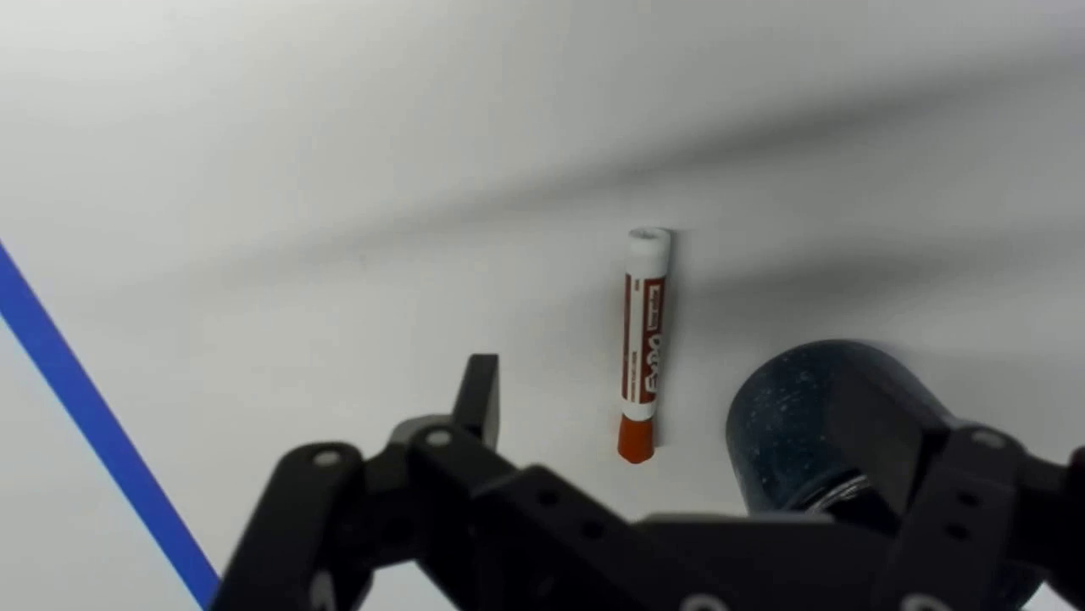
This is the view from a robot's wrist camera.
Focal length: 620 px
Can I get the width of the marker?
0.8 in

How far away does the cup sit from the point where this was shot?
10.1 in

